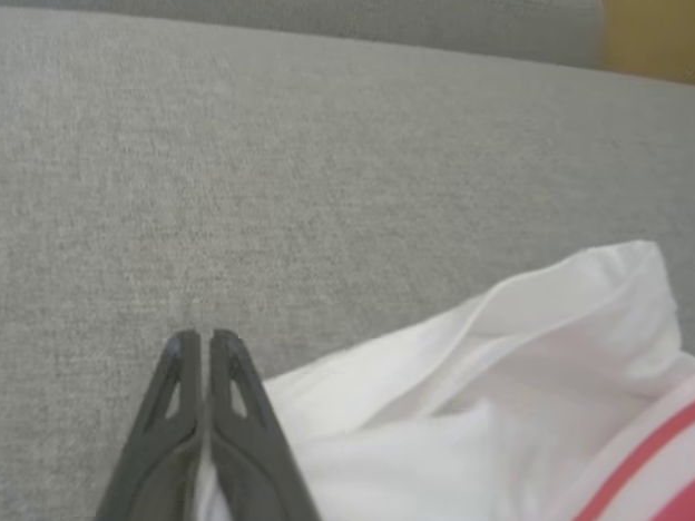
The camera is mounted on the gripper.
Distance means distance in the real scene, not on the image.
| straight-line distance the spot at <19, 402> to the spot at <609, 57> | 62.2 centimeters |
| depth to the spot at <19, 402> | 9.2 centimeters |
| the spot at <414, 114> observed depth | 21.4 centimeters |
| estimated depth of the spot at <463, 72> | 26.4 centimeters |
